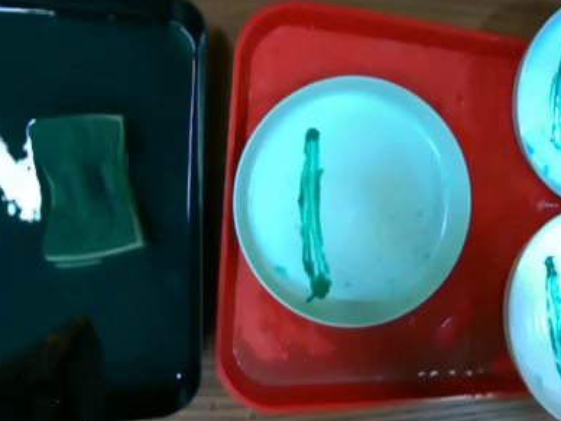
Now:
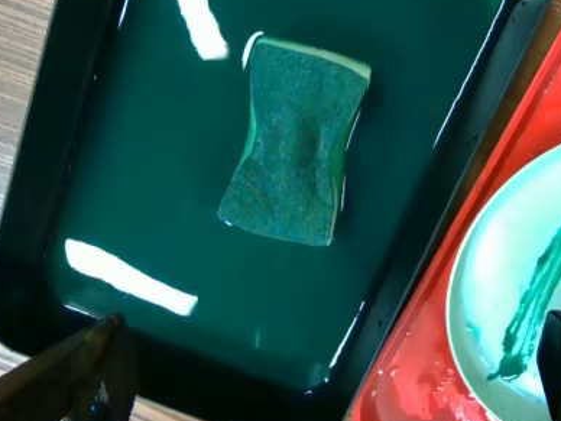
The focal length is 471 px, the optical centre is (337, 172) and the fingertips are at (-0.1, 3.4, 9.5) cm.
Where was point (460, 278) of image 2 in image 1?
[251, 237]
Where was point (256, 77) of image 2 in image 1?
[36, 147]
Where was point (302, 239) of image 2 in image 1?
[116, 246]
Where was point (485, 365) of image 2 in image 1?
[301, 292]
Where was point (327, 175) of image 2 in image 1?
[117, 196]
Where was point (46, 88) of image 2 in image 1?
out of view
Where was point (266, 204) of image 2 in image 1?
[79, 233]
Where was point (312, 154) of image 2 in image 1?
[102, 186]
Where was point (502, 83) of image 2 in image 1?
[207, 94]
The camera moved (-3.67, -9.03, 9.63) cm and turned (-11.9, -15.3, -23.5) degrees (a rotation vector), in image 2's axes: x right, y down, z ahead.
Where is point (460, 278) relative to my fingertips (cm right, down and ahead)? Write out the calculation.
Same point in image 1: (251, 237)
Lens distortion: small
Without the rotation = (251, 237) rotated by (11.9, 15.3, 23.5) degrees = (376, 127)
Parallax in y = 127 - 278 = -151 px
Pixels from centre = 127 - 172 = -45 px
Depth = (focal length * move down - pixels from centre * move ahead) / parallax = (471 * (-9.03) - (-45) * 9.63) / (-151) = (-4253.13 - (-433.35)) / (-151) = -3819.78 / (-151) = 25.3 cm
Right of the camera = (x - centre x) * depth / focal length = (460 - 337) * 25.3 / 471 = 6.6 cm
Down from the camera = (y - centre y) * depth / focal length = (278 - 172) * 25.3 / 471 = 5.7 cm
Offset = (right, down, depth) - fingertips = (6.6, 5.7, 25.3) - (-0.1, 3.4, 9.5) = (6.7, 2.3, 15.8) cm
Between the fingers? no
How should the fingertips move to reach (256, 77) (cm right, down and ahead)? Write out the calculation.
Same point in image 1: (36, 147)
Lens distortion: small
Without the rotation = (36, 147) rotated by (11.9, 15.3, 23.5) degrees = (227, -31)
Parallax in y = -31 - 77 = -108 px
Pixels from centre = -31 - 172 = -203 px
Depth = (focal length * move down - pixels from centre * move ahead) / parallax = (471 * (-9.03) - (-203) * 9.63) / (-108) = (-4253.13 - (-1954.89)) / (-108) = -2298.24 / (-108) = 21.3 cm
Right of the camera = (x - centre x) * depth / focal length = (256 - 337) * 21.3 / 471 = -3.7 cm
Down from the camera = (y - centre y) * depth / focal length = (77 - 172) * 21.3 / 471 = -4.3 cm
Offset = (right, down, depth) - fingertips = (-3.7, -4.3, 21.3) - (-0.1, 3.4, 9.5) = (-3.6, -7.7, 11.8) cm
Between the fingers? no
